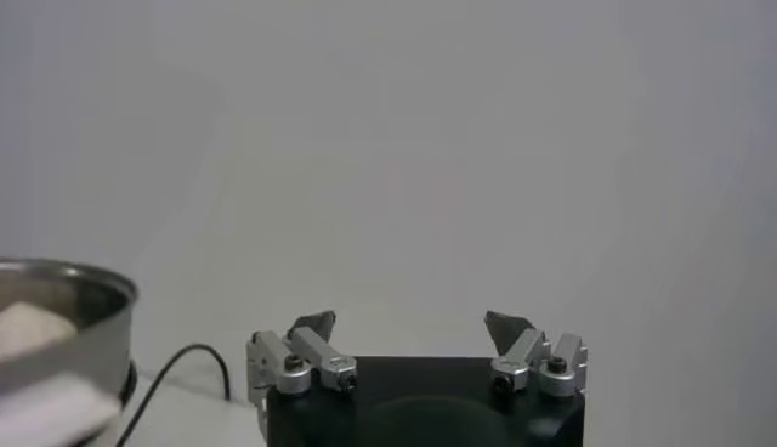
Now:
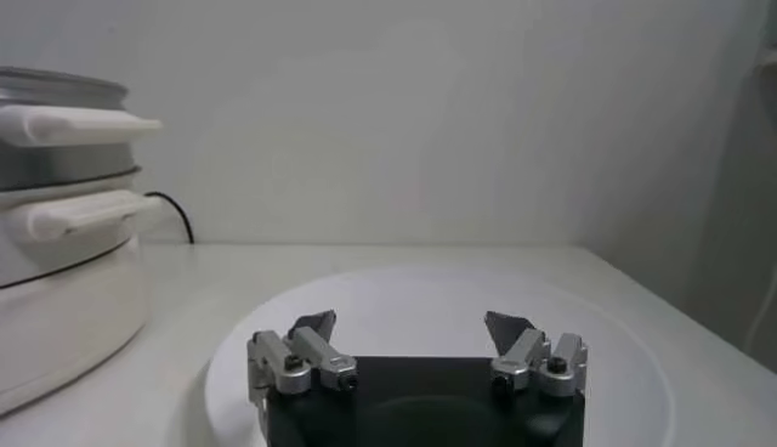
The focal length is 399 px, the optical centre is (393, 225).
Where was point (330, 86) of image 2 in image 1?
[415, 260]
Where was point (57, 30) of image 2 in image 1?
[158, 162]
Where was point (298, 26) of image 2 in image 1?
[387, 186]
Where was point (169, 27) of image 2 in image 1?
[254, 170]
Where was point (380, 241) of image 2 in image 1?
out of view
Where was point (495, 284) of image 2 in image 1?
out of view
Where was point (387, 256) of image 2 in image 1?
out of view
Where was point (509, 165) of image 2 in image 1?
[652, 407]
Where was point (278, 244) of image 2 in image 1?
hidden
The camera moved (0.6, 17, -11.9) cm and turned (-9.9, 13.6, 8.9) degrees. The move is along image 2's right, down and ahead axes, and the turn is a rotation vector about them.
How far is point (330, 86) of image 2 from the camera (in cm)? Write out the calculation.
In image 1: (415, 260)
Lens distortion: small
With the camera's turn undone = (415, 260) rotated by (9.9, -13.6, -8.9) degrees = (319, 194)
Parallax in y = 194 - 86 = 108 px
Pixels from centre = 194 - 225 = -31 px
Depth = (focal length * move down - pixels from centre * move ahead) / parallax = (399 * 17 - (-31) * (-11.9)) / 108 = (6783 - 368.9) / 108 = 6414.1 / 108 = 59.4 cm
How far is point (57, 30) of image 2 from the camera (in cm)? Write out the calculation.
In image 1: (158, 162)
Lens distortion: small
With the camera's turn undone = (158, 162) rotated by (9.9, -13.6, -8.9) degrees = (-23, 123)
Parallax in y = 123 - 30 = 93 px
Pixels from centre = 123 - 225 = -102 px
Depth = (focal length * move down - pixels from centre * move ahead) / parallax = (399 * 17 - (-102) * (-11.9)) / 93 = (6783 - 1213.8) / 93 = 5569.2 / 93 = 59.9 cm
